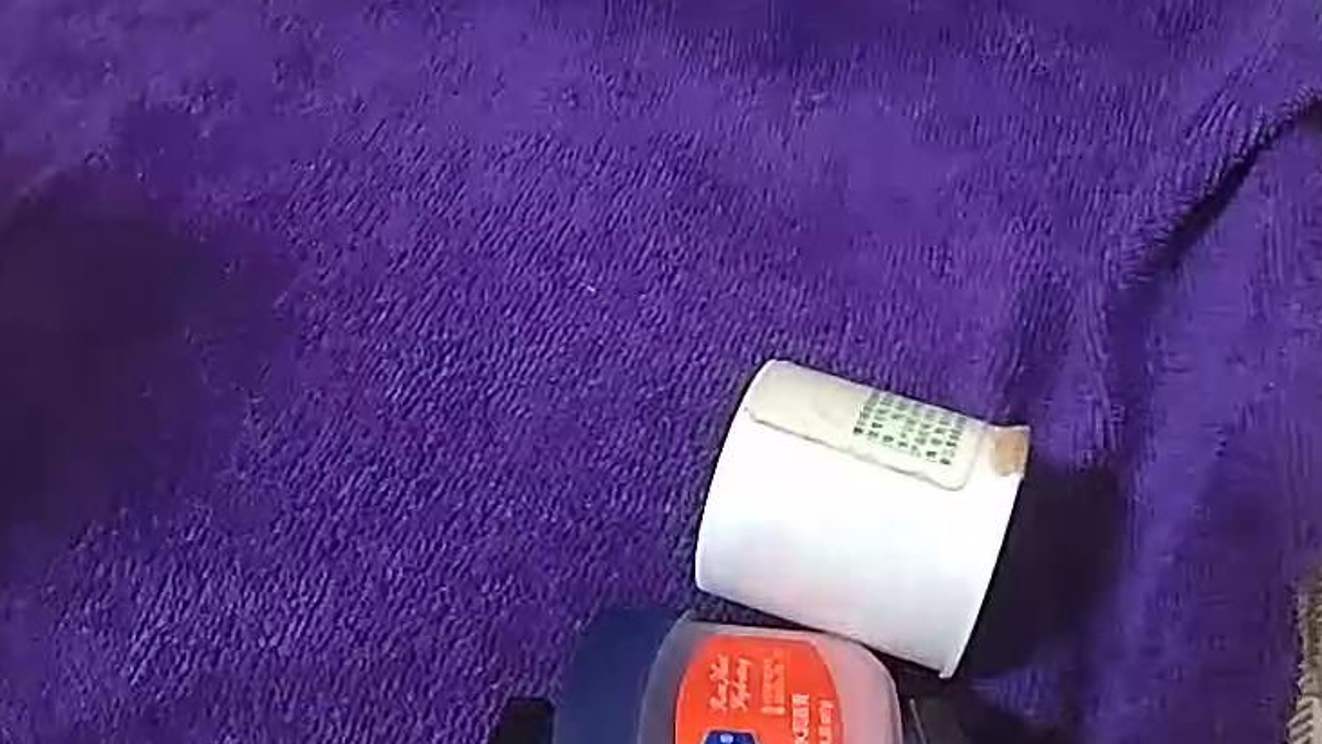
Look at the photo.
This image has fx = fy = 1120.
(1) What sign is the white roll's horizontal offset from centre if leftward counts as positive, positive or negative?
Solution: Negative
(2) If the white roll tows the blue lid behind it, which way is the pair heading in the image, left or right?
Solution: Right
